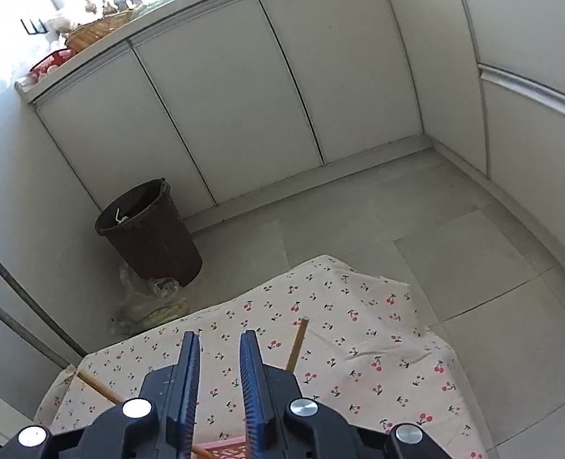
[request] What's the length of the vector from point (215, 280) to point (466, 326) in cm?
[reply] 72.2
[request] Tell me which of point (215, 280) and point (471, 116) is more distant from the lens.
[reply] point (215, 280)
[request] which of point (466, 326) and point (235, 199) does the camera see from farther away
[reply] point (235, 199)
[request] Does point (139, 167) lie farther from the camera than point (179, 395)? Write 1 for yes and 0 for no.
[reply] 1
[request] What is the depth value of point (189, 109) in cm?
[reply] 100.4
[request] In the actual world, point (189, 109) is how far from point (139, 167) in cm?
[reply] 26.7
